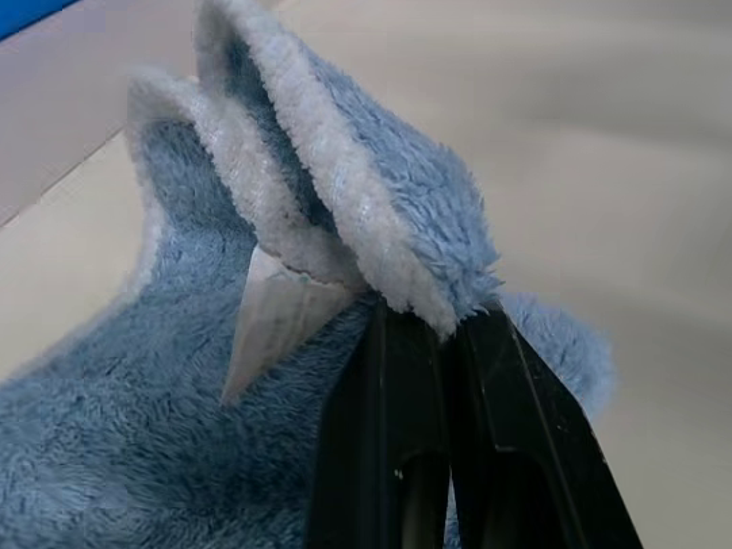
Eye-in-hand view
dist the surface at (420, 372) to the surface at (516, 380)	12 millimetres.
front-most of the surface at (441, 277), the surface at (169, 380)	The surface at (441, 277).
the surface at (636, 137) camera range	220 millimetres.
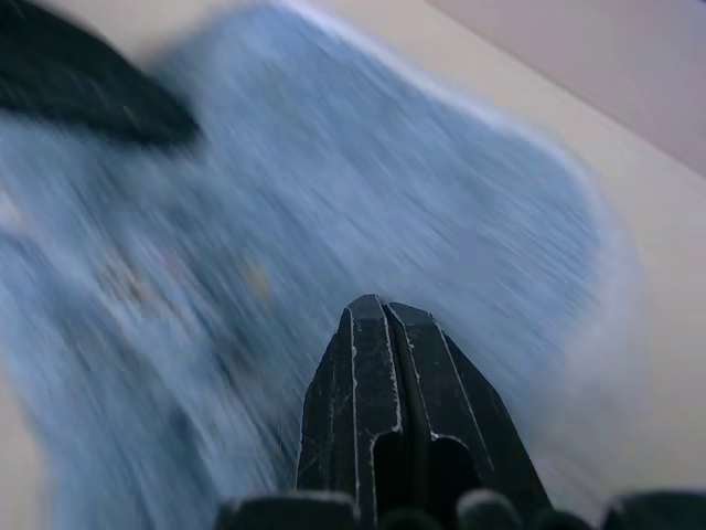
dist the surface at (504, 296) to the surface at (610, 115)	137 millimetres.
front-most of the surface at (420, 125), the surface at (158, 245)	The surface at (158, 245).
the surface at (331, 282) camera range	103 millimetres.
